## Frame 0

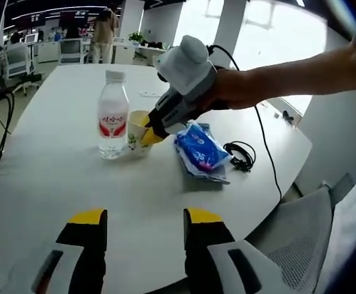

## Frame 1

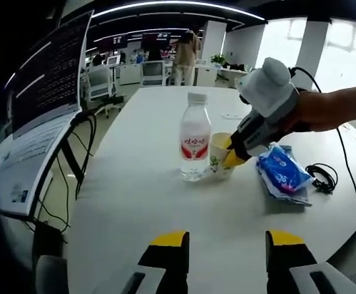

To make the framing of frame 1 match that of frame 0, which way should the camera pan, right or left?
right

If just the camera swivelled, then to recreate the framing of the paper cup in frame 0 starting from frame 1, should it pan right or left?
right

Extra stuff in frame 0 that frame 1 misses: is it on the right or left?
right

